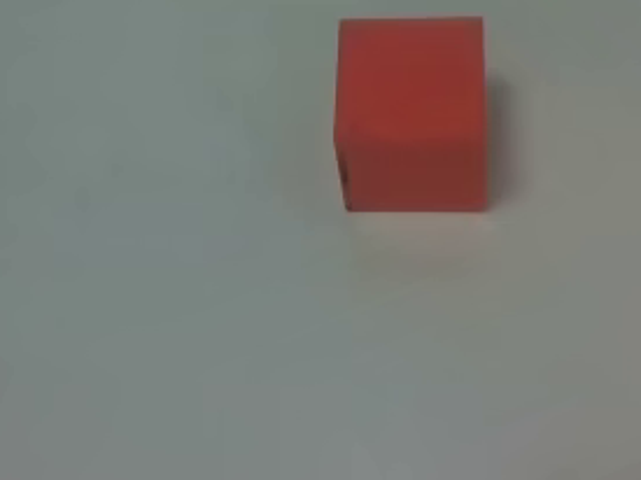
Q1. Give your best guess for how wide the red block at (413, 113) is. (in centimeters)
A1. About 4.0 centimeters across.

